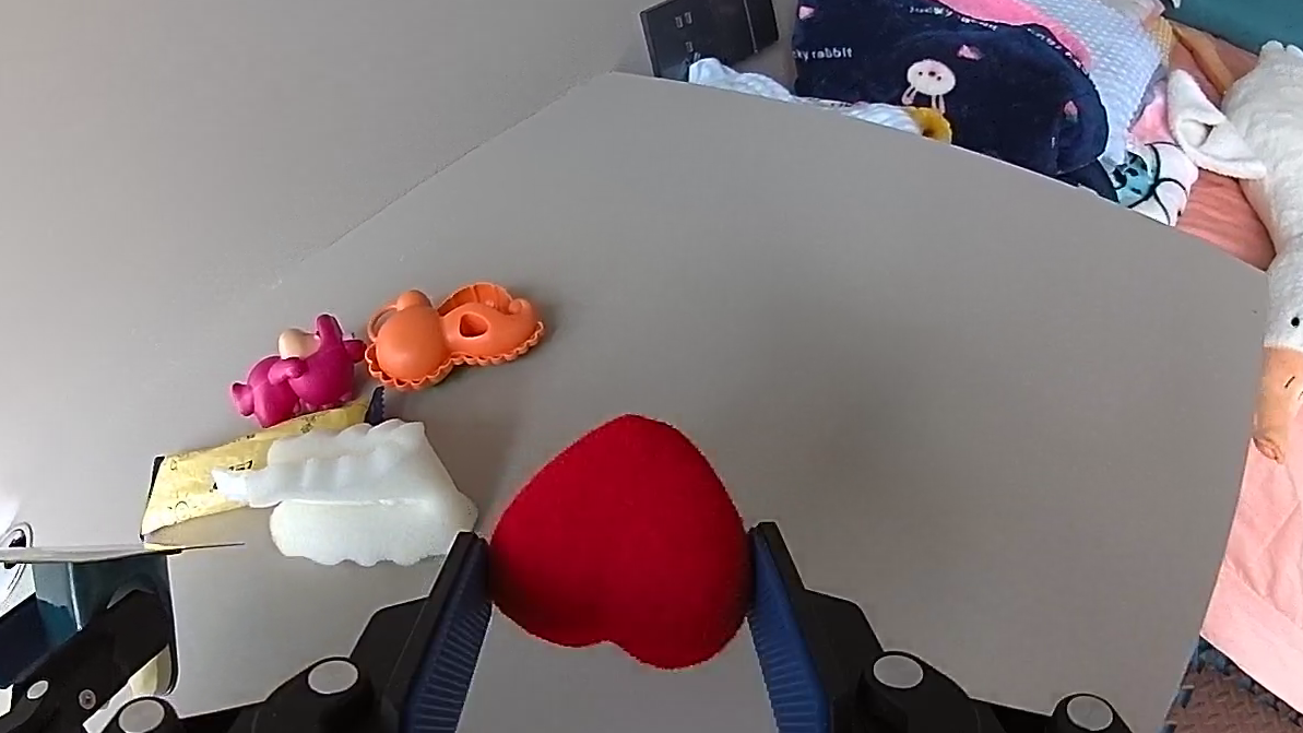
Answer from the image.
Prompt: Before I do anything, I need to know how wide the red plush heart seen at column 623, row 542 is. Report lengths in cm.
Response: 4.3 cm

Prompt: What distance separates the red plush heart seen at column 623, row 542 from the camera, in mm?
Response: 107 mm

